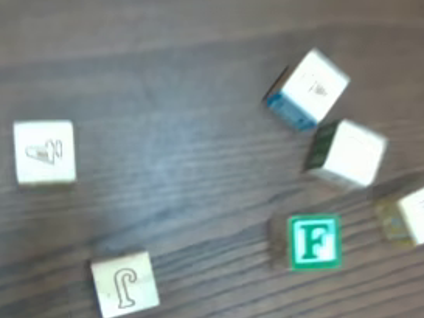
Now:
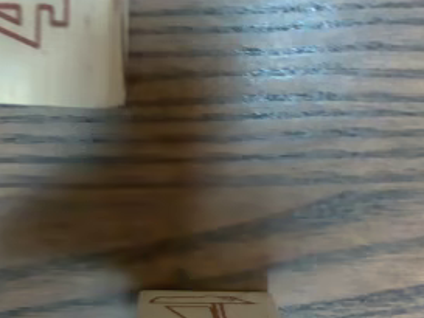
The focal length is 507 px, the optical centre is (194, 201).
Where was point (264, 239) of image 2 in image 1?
[139, 230]
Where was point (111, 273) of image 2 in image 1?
[79, 253]
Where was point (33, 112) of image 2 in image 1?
[42, 191]
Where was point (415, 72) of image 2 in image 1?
[184, 160]
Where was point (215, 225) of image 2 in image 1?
[118, 227]
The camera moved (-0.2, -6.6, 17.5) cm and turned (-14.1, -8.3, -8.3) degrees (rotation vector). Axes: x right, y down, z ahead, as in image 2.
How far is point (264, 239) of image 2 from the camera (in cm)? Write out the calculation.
Match in image 1: (139, 230)
Lens distortion: small
With the camera's turn undone = (139, 230) rotated by (14.1, 8.3, 8.3) degrees = (218, 101)
Parallax in y = 101 - 239 = -138 px
Pixels from centre = 101 - 201 = -100 px
Depth = (focal length × move down - pixels from centre × move ahead) / parallax = (507 × (-6.6) - (-100) × 17.5) / (-138) = (-3346.2 - (-1750)) / (-138) = -1596.2 / (-138) = 11.6 cm
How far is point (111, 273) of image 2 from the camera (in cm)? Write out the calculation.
Match in image 1: (79, 253)
Lens distortion: small
With the camera's turn undone = (79, 253) rotated by (14.1, 8.3, 8.3) degrees = (157, 116)
Parallax in y = 116 - 273 = -157 px
Pixels from centre = 116 - 201 = -85 px
Depth = (focal length × move down - pixels from centre × move ahead) / parallax = (507 × (-6.6) - (-85) × 17.5) / (-157) = (-3346.2 - (-1487.5)) / (-157) = -1858.7 / (-157) = 11.8 cm
